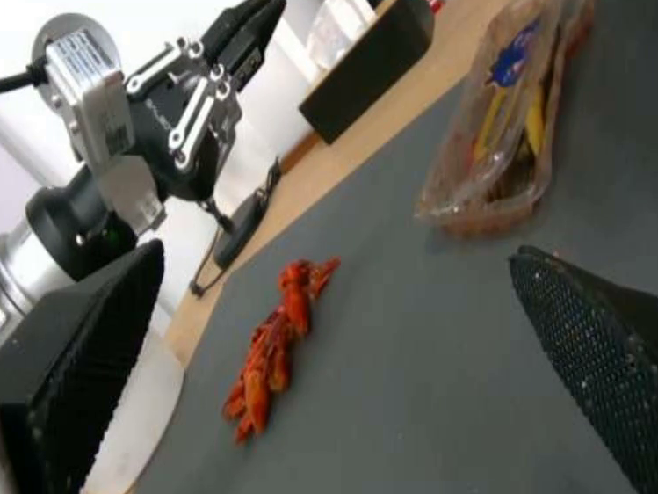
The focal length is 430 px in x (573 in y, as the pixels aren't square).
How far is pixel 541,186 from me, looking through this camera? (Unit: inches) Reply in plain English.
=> Seen from the camera, pixel 541,186 lies at a depth of 12 inches.
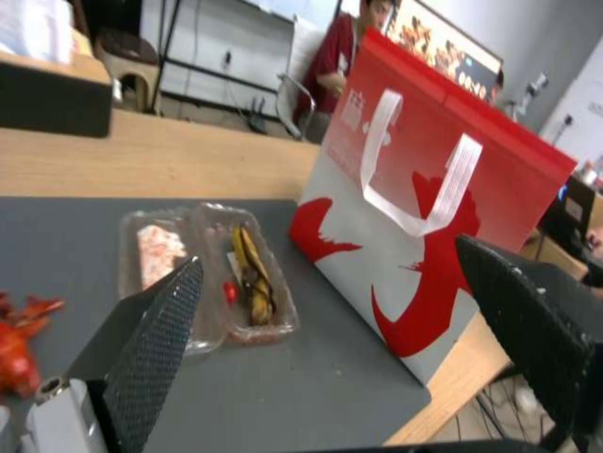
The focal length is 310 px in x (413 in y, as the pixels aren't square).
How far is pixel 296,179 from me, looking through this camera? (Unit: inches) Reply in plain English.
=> Seen from the camera, pixel 296,179 lies at a depth of 29 inches.
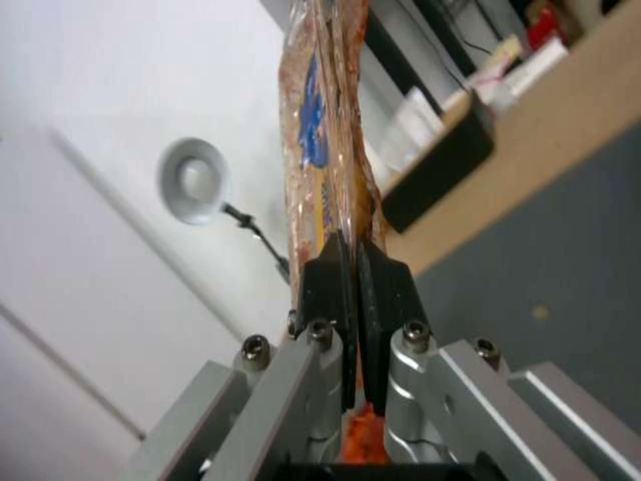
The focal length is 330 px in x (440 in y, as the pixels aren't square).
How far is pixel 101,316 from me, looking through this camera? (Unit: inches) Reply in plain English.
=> Seen from the camera, pixel 101,316 lies at a depth of 44 inches.
